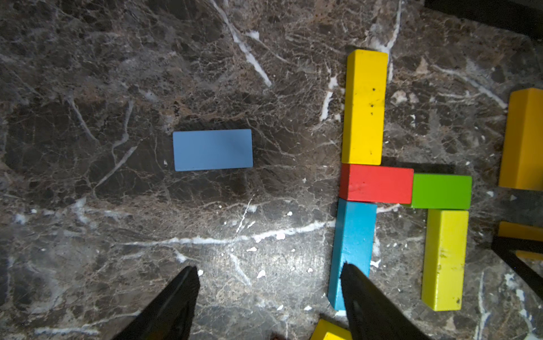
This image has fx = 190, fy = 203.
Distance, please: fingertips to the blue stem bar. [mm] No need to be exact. 101 mm
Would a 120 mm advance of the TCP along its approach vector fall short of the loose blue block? No
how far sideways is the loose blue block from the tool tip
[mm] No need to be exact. Left by 43 mm
